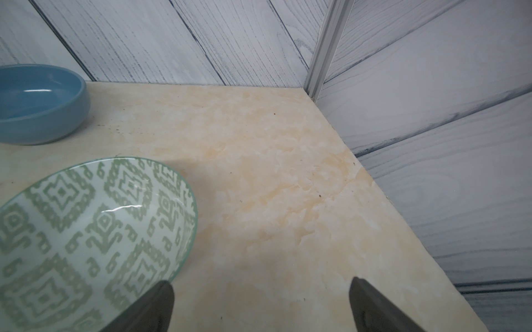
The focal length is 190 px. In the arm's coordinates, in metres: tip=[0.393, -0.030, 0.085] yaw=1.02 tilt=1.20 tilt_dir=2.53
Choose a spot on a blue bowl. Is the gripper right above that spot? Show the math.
Blue bowl: pixel (45, 101)
Going straight down, the gripper lands at: (250, 305)
Error right in the picture ≈ -0.276 m
Error up in the picture ≈ 0.197 m
Picture right, in the arm's axes = (cos(yaw), sin(yaw)) = (cos(1.02), sin(1.02)) = (0.523, 0.852)
Picture up, in the arm's axes = (-sin(yaw), cos(yaw)) = (-0.852, 0.523)
Move = error right × picture right + error up × picture up = -0.276 × (0.523, 0.852) + 0.197 × (-0.852, 0.523) = (-0.312, -0.132) m
Goal = tip + move = (0.393, -0.030) + (-0.312, -0.132) = (0.081, -0.162) m
Distance to move = √((-0.312)² + (-0.132)²) = 0.339 m
Lined up (within 0.02 m)? 0.339 ≥ 0.02, so no
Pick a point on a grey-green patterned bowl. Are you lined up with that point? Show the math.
Grey-green patterned bowl: pixel (98, 228)
Going straight down, the gripper lands at: (250, 305)
Error right in the picture ≈ -0.126 m
Error up in the picture ≈ 0.042 m
Picture right, in the arm's axes = (cos(yaw), sin(yaw)) = (cos(1.02), sin(1.02)) = (0.523, 0.852)
Picture up, in the arm's axes = (-sin(yaw), cos(yaw)) = (-0.852, 0.523)
Move = error right × picture right + error up × picture up = -0.126 × (0.523, 0.852) + 0.042 × (-0.852, 0.523) = (-0.102, -0.085) m
Goal = tip + move = (0.393, -0.030) + (-0.102, -0.085) = (0.291, -0.115) m
Distance to move = √((-0.102)² + (-0.085)²) = 0.133 m
Lined up (within 0.02 m)? 0.133 ≥ 0.02, so no
